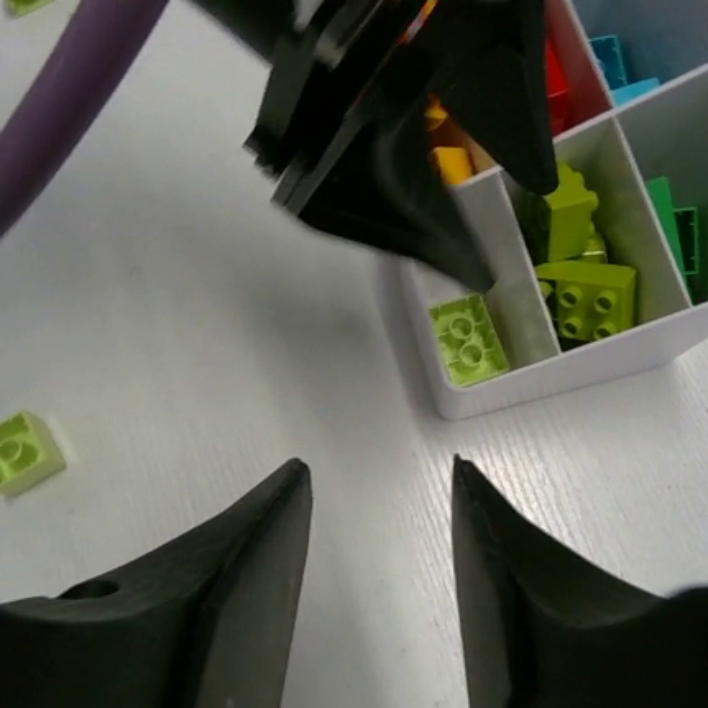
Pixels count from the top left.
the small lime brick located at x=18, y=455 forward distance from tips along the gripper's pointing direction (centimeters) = 11
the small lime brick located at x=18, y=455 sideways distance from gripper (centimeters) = left: 20
